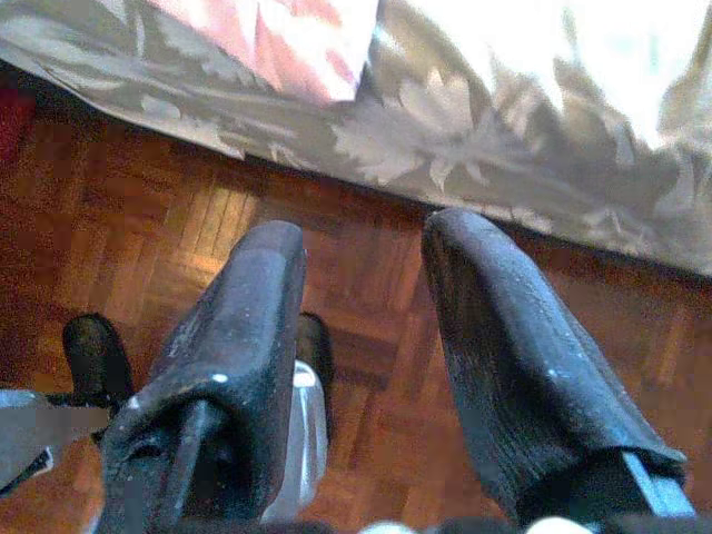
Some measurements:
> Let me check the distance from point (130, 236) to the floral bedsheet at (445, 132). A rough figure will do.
507 mm
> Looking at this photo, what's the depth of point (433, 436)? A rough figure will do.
687 mm
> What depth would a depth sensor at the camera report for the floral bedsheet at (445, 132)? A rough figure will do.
343 mm
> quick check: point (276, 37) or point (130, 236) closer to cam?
Point (276, 37)
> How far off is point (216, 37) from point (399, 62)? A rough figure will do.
112 mm
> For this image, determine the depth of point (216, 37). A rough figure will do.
259 mm
